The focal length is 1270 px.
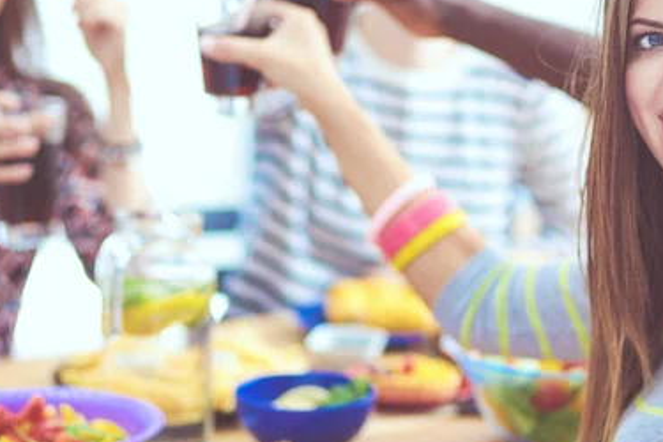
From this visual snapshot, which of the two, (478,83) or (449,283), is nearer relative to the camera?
(449,283)

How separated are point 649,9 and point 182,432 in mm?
759

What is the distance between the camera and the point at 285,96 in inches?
98.3

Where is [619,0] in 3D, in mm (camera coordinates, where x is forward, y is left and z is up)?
(1172, -269, 205)

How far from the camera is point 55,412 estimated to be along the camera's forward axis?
4.71 feet

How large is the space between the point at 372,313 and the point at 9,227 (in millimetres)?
597

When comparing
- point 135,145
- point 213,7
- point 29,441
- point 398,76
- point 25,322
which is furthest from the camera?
point 25,322

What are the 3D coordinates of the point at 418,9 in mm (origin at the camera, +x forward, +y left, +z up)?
(1748, -120, 293)

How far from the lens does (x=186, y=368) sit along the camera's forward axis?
1.56 meters

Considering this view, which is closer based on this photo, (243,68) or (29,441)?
(29,441)

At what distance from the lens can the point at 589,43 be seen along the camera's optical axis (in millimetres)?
1501

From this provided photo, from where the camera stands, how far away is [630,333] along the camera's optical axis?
1257 mm

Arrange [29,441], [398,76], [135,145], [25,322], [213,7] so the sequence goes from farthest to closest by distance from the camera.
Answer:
[25,322] > [398,76] > [135,145] > [213,7] > [29,441]

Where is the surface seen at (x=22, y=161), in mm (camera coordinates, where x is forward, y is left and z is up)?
(1948, 472, 91)

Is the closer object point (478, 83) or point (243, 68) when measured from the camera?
point (243, 68)

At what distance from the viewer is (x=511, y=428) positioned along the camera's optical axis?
1580 millimetres

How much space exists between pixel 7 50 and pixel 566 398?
1371 mm

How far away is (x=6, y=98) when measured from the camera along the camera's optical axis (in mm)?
1934

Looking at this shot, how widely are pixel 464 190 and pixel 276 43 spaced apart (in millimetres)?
1146

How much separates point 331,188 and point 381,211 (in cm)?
108

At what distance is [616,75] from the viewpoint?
3.89 feet

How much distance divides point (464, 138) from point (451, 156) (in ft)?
0.15

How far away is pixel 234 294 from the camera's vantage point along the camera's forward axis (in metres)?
2.68
